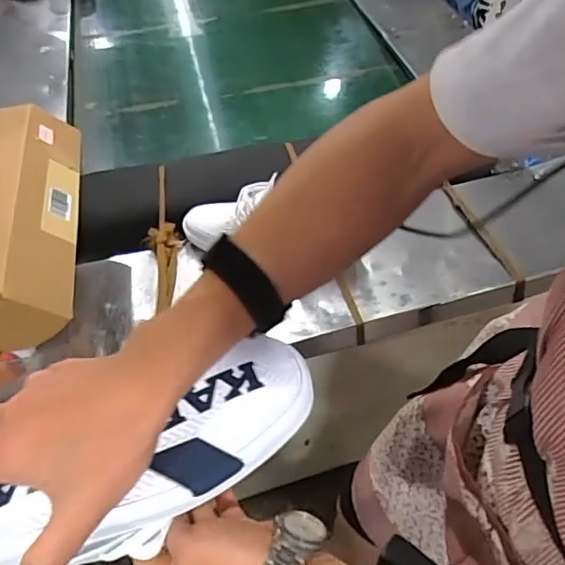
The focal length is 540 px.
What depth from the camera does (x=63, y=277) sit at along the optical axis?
2.205ft

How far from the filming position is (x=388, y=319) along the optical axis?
780mm

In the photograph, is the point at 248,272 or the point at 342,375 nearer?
the point at 248,272

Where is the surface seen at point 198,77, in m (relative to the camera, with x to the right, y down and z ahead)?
(-0.204, -0.500, 1.284)

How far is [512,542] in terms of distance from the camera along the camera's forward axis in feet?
1.314

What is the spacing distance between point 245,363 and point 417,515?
0.416 m

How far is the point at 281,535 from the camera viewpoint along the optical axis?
38.9cm

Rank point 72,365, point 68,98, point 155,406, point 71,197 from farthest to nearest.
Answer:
point 68,98, point 71,197, point 72,365, point 155,406

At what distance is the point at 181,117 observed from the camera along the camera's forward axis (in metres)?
1.174

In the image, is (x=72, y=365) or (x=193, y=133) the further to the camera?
(x=193, y=133)

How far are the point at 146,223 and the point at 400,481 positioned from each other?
1.767 feet

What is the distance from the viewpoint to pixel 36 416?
1.110 ft

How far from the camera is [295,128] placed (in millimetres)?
1179

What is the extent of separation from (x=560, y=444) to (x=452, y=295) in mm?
458

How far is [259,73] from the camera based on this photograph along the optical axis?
129.7cm

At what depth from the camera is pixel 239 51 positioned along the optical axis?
54.46 inches

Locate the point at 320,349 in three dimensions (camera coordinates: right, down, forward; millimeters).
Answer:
(56, 93, 787)

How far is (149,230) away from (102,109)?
18.84 inches

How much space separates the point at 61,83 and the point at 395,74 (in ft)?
2.520

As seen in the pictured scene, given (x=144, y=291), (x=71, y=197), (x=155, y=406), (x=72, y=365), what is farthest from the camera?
(x=144, y=291)

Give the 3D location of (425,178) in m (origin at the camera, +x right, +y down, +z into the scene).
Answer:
(0.092, -0.067, 0.336)

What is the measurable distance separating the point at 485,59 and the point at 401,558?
337 millimetres

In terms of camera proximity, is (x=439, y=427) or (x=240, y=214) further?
(x=240, y=214)
